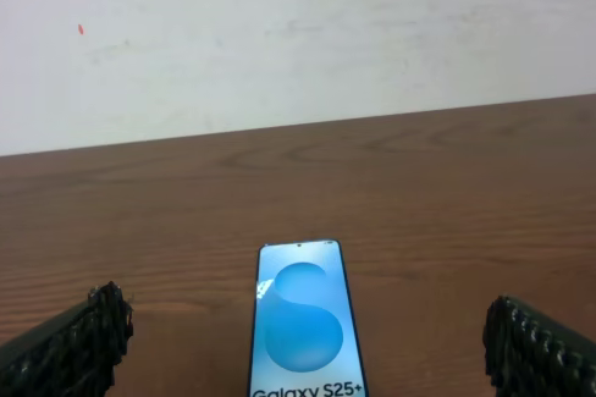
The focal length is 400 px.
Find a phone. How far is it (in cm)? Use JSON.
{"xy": [307, 362], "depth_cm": 26.0}
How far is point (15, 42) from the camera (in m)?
0.512
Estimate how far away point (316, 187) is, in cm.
45.8
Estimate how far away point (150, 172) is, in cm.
51.1
